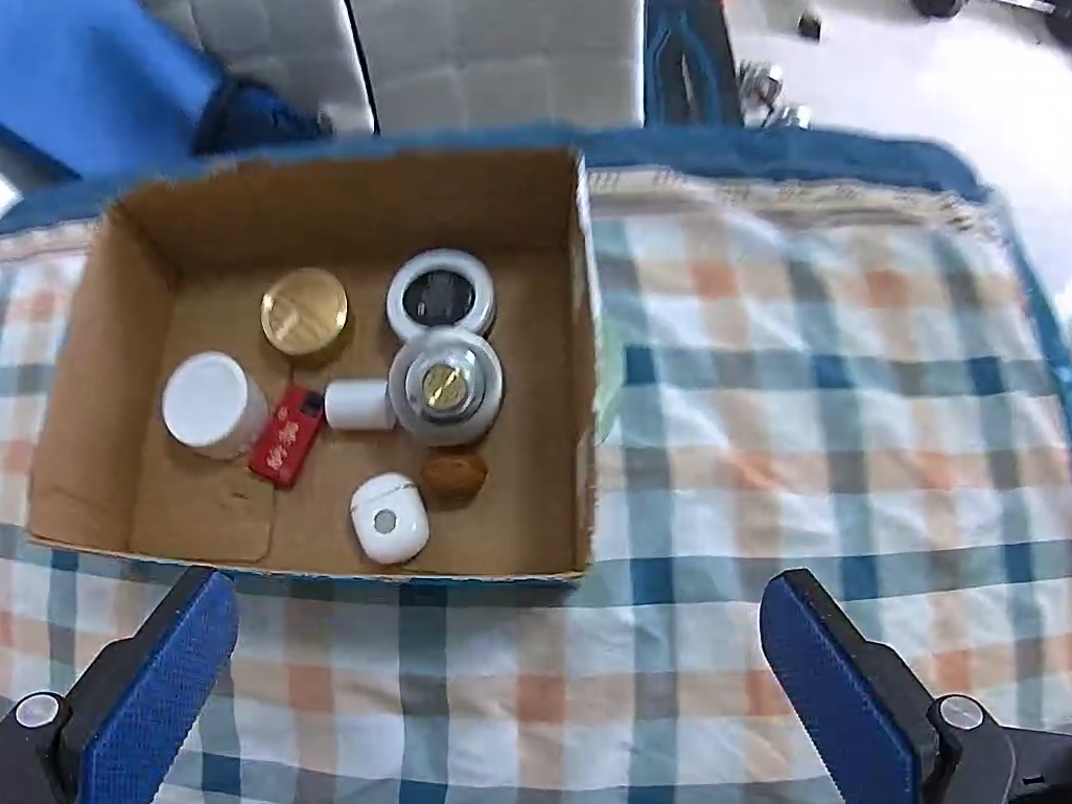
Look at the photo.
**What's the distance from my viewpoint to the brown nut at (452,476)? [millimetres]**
390 millimetres

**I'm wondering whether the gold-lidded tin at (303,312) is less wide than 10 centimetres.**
yes

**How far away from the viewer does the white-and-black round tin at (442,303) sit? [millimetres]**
436 millimetres

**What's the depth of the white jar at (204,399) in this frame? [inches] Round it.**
16 inches

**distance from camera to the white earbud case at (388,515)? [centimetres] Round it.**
40 centimetres

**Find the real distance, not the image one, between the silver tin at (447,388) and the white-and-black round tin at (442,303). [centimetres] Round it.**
8 centimetres

